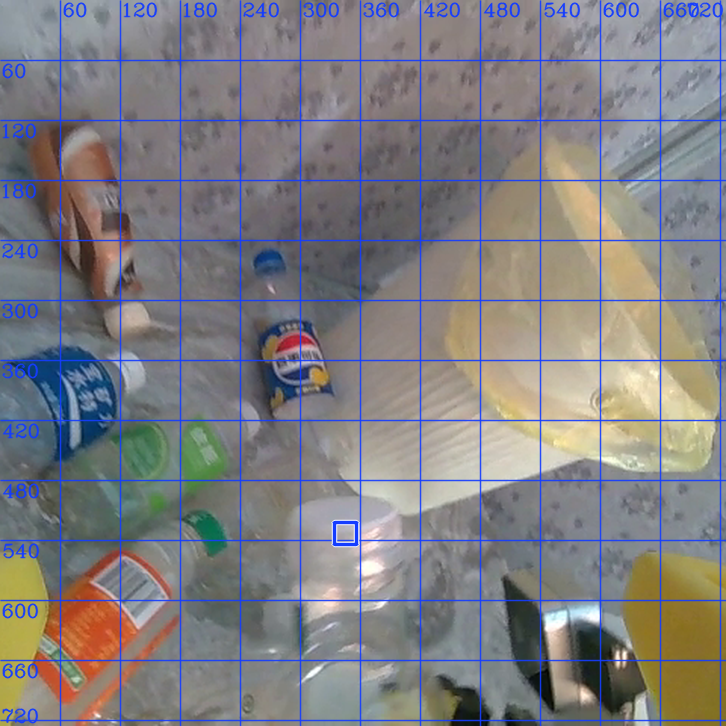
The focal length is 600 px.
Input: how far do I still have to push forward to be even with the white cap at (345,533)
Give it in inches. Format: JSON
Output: {"result_in": 3.4}
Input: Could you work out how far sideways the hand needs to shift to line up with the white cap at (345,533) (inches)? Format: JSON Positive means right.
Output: {"right_in": 0.2}
